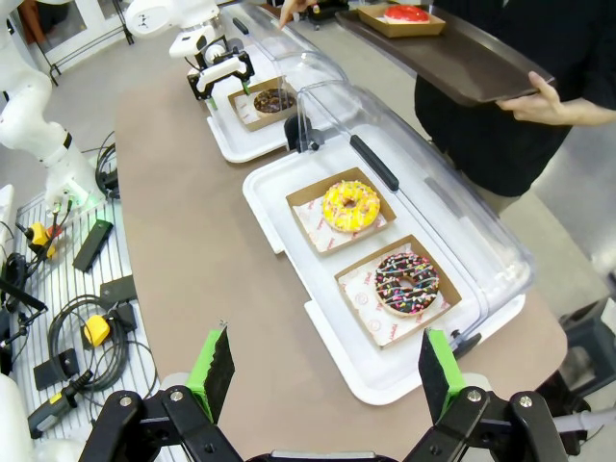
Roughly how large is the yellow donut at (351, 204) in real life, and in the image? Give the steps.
Physical span: about 9.4 cm
Edge pixels: (322, 206), (379, 206)
Span in pixels = 379 - 322 = 57 px
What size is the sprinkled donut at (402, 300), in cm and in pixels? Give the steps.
Physical span: about 9.1 cm
Edge pixels: (375, 284), (438, 284)
Span in pixels = 438 - 375 = 63 px
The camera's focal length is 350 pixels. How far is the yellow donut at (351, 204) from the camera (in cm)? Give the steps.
Depth = focal length * physical span / span in pixels = 350 * 9.4 / 57 = 57.7 cm
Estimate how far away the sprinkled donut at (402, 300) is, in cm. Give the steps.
Depth = focal length * physical span / span in pixels = 350 * 9.1 / 63 = 50.6 cm
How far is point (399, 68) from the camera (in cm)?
230.4
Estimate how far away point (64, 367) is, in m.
0.618
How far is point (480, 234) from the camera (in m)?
0.360
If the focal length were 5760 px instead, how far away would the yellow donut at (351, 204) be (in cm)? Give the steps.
Depth = focal length * physical span / span in pixels = 5760 * 9.4 / 57 = 949.9 cm
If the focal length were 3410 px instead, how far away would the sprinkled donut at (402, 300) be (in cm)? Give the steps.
Depth = focal length * physical span / span in pixels = 3410 * 9.1 / 63 = 492.6 cm
